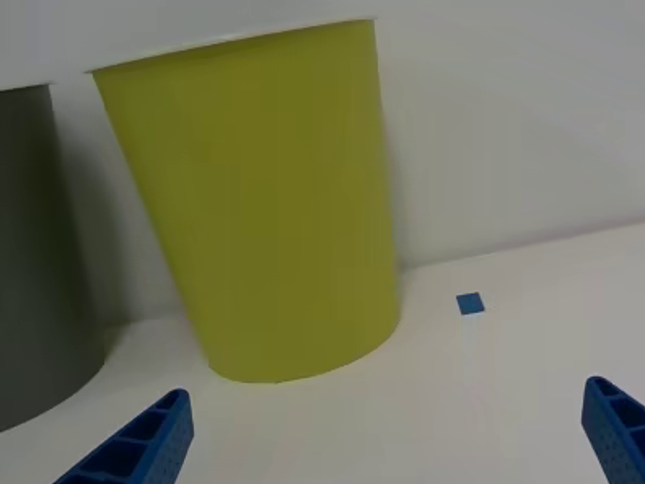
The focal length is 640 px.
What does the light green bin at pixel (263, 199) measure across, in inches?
6.6 inches.
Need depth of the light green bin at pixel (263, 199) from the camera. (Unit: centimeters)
40.7 centimeters.
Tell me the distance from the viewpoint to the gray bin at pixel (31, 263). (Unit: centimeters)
44.8 centimeters.
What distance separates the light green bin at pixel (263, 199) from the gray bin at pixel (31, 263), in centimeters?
18.2 centimeters.
